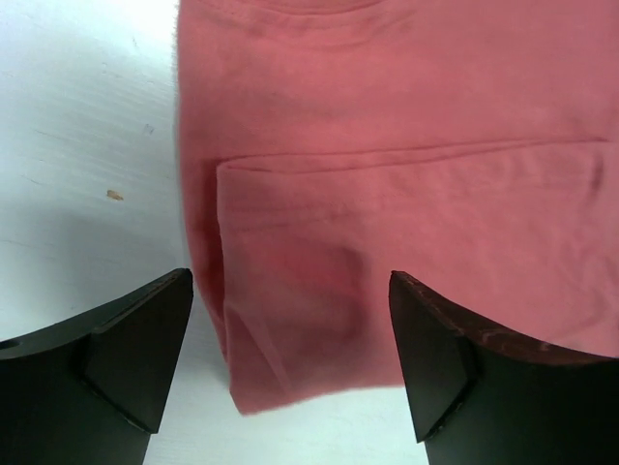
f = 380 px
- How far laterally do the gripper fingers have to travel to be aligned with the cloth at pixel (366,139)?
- Right by 3.1 centimeters.
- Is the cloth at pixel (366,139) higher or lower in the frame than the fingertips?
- Higher.
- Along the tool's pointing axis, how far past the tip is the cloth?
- About 4.9 centimeters.
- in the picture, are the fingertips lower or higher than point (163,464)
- Higher.
